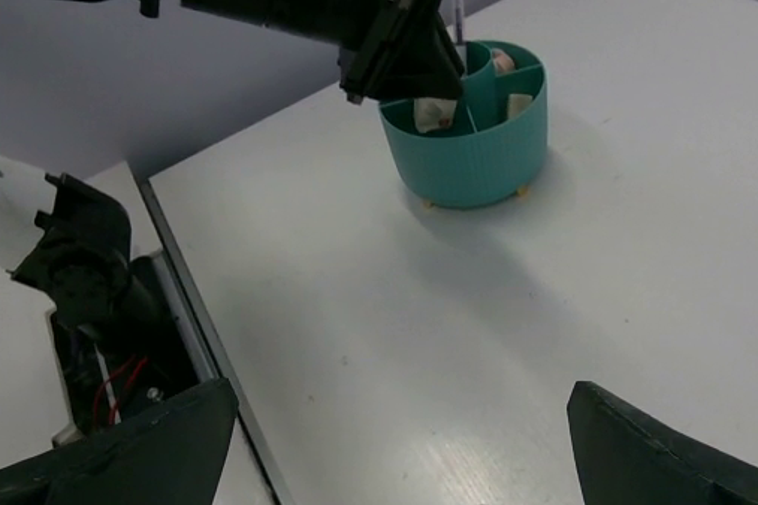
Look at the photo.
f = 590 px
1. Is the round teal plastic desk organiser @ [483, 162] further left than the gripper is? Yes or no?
No
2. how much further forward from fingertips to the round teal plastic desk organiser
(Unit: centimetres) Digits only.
33.4
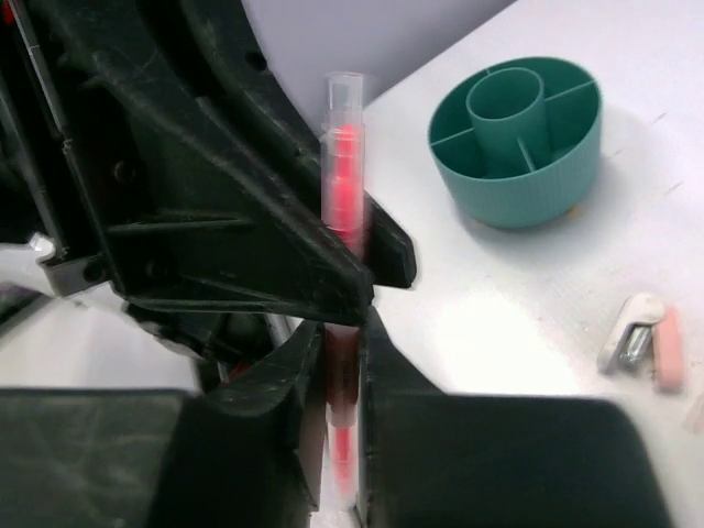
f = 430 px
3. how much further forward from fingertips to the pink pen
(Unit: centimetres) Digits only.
0.7
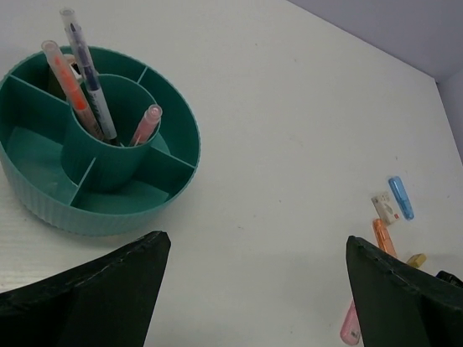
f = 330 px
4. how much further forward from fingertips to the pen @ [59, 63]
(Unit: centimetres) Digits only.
9.6
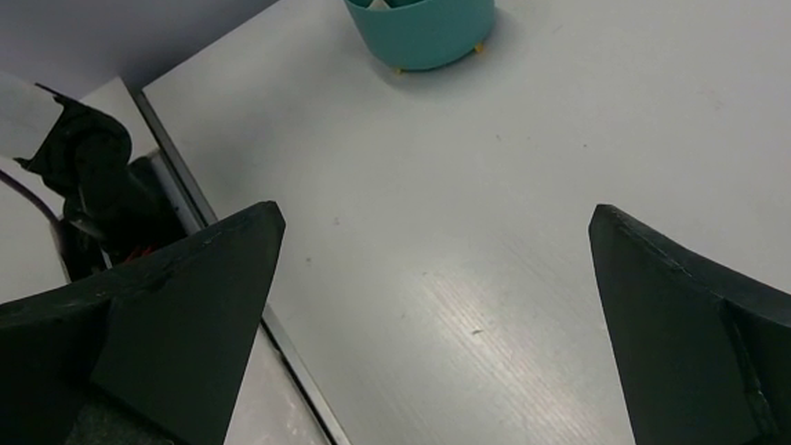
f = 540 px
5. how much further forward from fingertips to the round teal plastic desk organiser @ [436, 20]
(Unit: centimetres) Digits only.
33.0
